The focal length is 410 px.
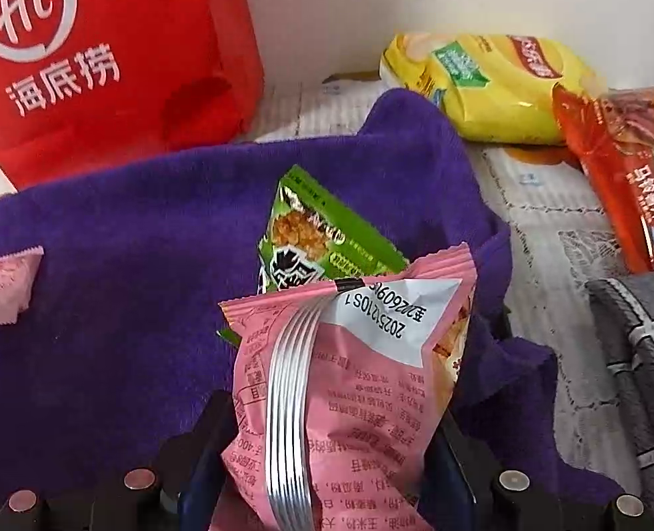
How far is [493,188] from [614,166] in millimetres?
75

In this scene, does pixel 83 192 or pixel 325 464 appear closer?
pixel 325 464

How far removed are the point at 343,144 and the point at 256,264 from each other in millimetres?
75

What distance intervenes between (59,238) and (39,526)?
219 mm

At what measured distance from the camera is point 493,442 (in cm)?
11.2

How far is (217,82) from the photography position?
0.23 metres

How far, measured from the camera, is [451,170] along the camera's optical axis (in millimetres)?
178

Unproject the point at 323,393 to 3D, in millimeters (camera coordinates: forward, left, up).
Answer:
(75, 1, -24)

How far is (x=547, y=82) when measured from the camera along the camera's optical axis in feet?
0.75

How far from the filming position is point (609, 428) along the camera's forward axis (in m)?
0.13

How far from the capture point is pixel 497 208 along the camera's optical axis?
0.21 m

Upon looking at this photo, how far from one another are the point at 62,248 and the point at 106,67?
4.60 inches

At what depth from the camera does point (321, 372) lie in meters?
0.08

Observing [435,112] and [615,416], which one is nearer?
[615,416]

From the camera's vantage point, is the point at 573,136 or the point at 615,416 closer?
the point at 615,416

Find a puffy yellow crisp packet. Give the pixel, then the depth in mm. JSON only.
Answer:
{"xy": [493, 86], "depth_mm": 219}

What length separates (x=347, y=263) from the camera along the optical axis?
0.435 feet

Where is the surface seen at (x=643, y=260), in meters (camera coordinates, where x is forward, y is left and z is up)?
(0.165, -0.161, 0.006)
